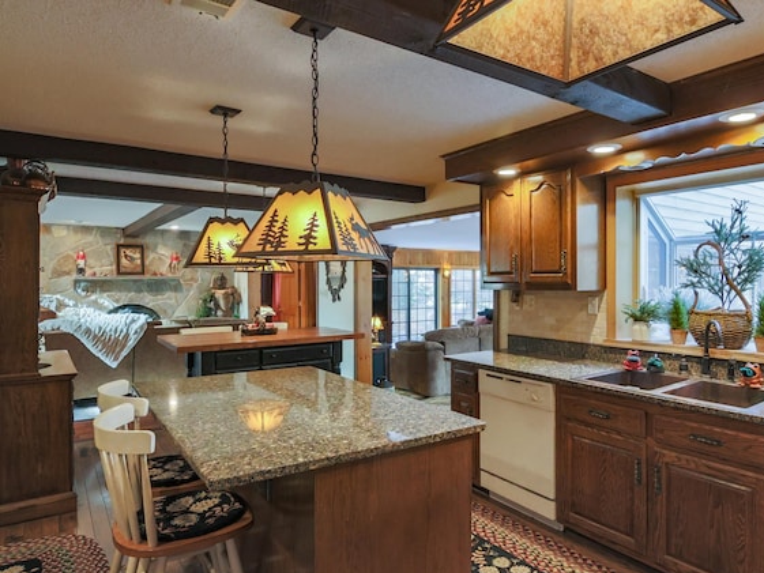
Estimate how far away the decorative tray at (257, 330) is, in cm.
486.7
